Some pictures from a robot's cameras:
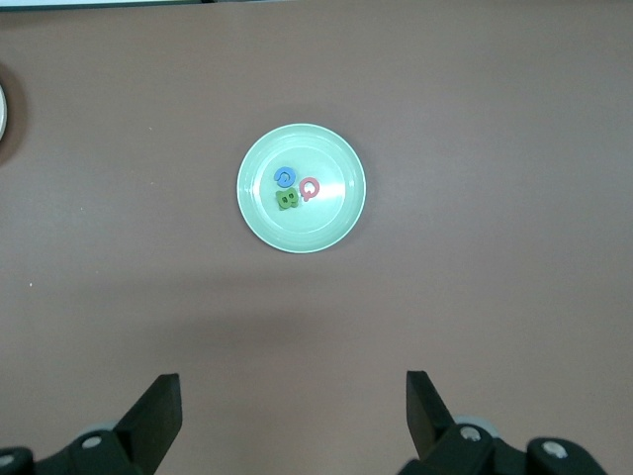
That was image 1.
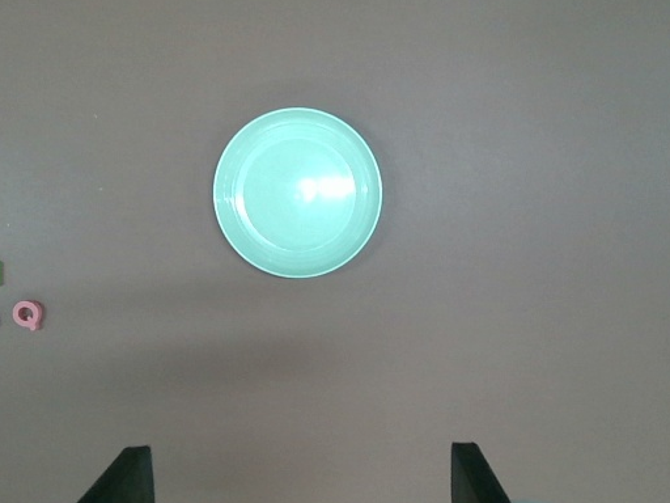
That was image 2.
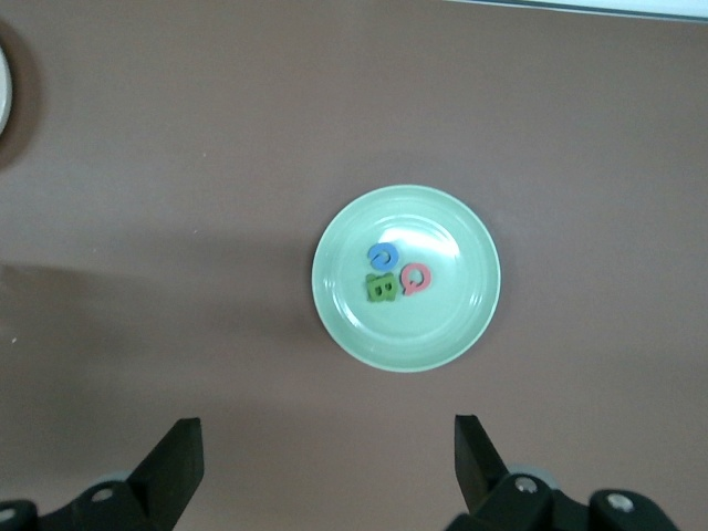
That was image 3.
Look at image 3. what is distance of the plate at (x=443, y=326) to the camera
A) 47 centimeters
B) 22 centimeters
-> A)
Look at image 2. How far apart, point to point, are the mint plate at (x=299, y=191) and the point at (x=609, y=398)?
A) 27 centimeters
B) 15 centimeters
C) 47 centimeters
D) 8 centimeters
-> C)
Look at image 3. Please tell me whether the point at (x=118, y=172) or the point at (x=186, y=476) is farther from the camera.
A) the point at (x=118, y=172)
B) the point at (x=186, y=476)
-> A)
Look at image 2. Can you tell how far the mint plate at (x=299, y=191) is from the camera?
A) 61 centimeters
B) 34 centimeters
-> A)
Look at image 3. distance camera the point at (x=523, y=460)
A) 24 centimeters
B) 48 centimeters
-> B)
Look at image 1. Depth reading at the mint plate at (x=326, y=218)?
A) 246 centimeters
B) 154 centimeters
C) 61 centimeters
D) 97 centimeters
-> C)
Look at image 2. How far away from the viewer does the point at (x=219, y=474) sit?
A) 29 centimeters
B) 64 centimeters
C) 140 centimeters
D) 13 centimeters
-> B)
